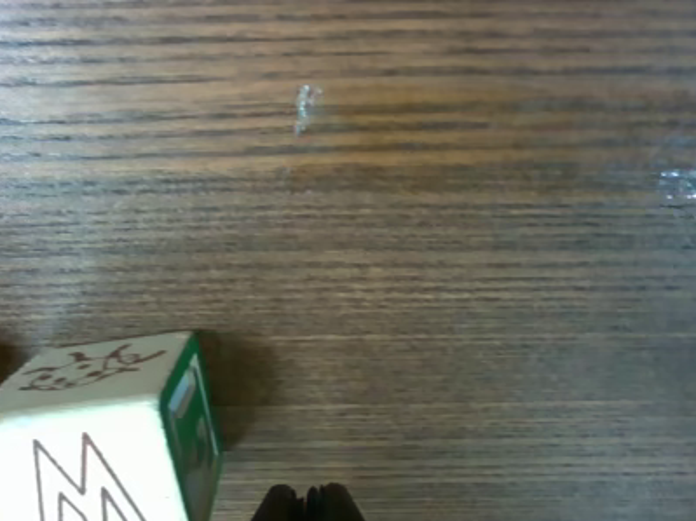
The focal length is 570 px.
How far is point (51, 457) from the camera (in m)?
0.08
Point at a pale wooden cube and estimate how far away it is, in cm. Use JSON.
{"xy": [91, 445], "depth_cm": 8.2}
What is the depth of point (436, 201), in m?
0.10
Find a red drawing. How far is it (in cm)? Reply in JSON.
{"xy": [79, 373], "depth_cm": 9.4}
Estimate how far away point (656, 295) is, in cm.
10.5
